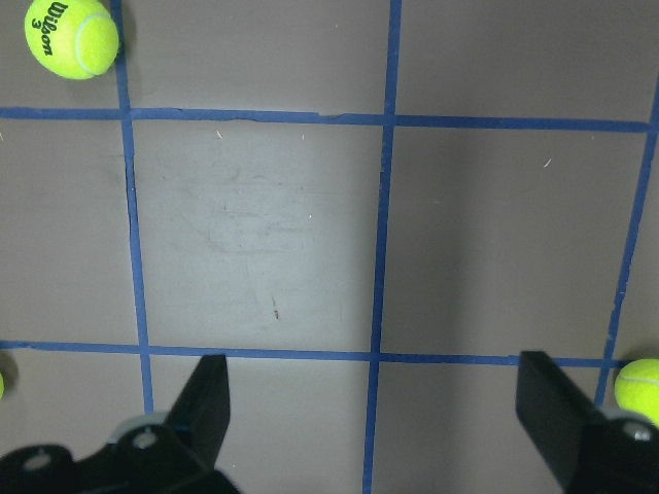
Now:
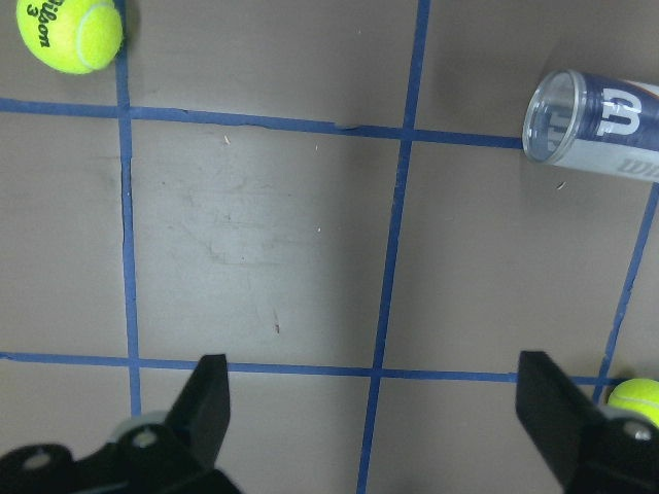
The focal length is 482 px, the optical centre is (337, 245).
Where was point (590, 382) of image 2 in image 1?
[595, 364]
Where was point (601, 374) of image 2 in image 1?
[606, 355]
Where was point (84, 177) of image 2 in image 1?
[93, 175]
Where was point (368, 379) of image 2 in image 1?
[367, 363]
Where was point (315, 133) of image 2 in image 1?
[301, 123]
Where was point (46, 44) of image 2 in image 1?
[49, 53]
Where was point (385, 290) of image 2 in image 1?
[378, 274]
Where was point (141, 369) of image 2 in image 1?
[151, 356]
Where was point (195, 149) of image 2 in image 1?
[190, 145]
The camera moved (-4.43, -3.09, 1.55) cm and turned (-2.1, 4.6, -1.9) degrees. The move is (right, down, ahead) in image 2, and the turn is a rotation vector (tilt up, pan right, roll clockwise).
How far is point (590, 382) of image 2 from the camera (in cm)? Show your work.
Match in image 1: (595, 364)
Lens distortion: small
Without the rotation = (595, 364) rotated by (2.1, -4.6, 1.9) degrees = (542, 349)
Parallax in x = 542 − 590 = -48 px
Pixels from centre = 542 − 337 = 205 px
Depth = (focal length × move right − pixels from centre × move ahead) / parallax = (482 × (-4.43) − 205 × 1.55) / (-48) = (-2135.26 − 317.75) / (-48) = -2453.01 / (-48) = 51.1 cm
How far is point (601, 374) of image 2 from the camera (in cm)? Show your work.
Match in image 1: (606, 355)
Lens distortion: small
Without the rotation = (606, 355) rotated by (2.1, -4.6, 1.9) degrees = (552, 340)
Parallax in x = 552 − 601 = -49 px
Pixels from centre = 552 − 337 = 215 px
Depth = (focal length × move right − pixels from centre × move ahead) / parallax = (482 × (-4.43) − 215 × 1.55) / (-49) = (-2135.26 − 333.25) / (-49) = -2468.51 / (-49) = 50.4 cm
